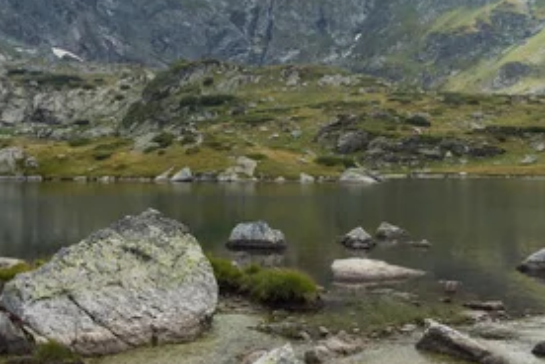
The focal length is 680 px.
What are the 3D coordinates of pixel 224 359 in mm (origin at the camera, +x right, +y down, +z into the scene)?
(-2206, 8302, 33213)

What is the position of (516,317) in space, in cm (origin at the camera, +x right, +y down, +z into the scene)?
(1472, 813, 4098)

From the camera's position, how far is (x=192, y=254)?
139 feet

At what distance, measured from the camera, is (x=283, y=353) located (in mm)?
24710

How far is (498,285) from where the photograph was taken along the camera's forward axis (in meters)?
49.8

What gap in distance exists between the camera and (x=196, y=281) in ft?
133

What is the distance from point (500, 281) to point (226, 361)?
87.0 feet

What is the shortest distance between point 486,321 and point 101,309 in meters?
21.7

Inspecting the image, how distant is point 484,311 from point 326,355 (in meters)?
13.9

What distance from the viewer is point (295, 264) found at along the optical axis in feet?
195

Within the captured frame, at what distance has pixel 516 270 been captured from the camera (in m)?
54.9

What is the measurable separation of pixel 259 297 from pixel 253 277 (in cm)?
211

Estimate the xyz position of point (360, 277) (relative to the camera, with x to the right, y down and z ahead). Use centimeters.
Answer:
(675, 724, 5224)

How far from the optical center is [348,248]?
66478 mm

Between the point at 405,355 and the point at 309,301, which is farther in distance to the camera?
the point at 309,301

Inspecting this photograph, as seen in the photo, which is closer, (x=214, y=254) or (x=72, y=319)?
(x=72, y=319)

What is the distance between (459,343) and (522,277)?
71.2 ft

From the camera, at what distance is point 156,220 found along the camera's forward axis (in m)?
43.0

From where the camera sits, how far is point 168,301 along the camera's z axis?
3826 centimetres

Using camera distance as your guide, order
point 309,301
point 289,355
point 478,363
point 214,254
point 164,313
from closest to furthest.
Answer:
point 289,355 → point 478,363 → point 164,313 → point 309,301 → point 214,254

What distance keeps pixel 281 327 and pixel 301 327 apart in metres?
1.11

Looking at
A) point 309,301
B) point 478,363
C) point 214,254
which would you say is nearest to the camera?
point 478,363

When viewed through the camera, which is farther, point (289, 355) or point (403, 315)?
point (403, 315)
